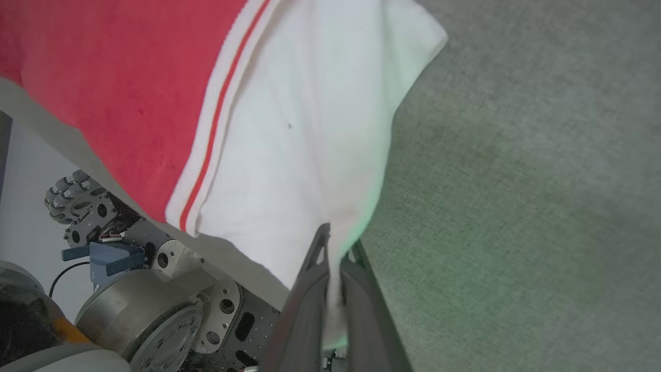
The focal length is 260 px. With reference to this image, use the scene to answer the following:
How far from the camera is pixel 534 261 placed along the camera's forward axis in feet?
0.353

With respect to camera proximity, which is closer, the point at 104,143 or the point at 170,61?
the point at 170,61

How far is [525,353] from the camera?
0.371 feet

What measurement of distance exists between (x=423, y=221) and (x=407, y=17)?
87 mm

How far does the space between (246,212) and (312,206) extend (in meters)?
0.035

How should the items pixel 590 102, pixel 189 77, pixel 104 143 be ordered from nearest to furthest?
pixel 590 102, pixel 189 77, pixel 104 143

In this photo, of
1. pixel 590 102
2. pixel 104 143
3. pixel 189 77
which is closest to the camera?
pixel 590 102

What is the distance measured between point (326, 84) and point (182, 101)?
0.080 m

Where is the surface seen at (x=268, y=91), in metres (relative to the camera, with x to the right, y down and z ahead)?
(-0.028, -0.042, 0.115)

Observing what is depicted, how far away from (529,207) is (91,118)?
9.80 inches

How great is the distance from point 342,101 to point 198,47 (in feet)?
0.258

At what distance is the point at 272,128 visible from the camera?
0.386 feet

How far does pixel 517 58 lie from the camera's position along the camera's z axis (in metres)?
0.101

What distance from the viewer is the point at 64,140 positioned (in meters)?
0.188

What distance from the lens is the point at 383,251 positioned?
12.6 centimetres

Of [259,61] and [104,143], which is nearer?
[259,61]

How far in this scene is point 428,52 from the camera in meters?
0.107

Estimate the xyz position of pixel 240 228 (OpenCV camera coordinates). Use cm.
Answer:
(-4.4, 2.1, 12.7)

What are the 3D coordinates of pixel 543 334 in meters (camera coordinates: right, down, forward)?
(0.094, 0.066, 0.110)

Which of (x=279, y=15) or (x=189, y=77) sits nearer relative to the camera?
(x=279, y=15)

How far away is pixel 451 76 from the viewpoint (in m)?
0.108

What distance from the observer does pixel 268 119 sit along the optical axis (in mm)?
118

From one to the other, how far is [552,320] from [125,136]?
24.0cm
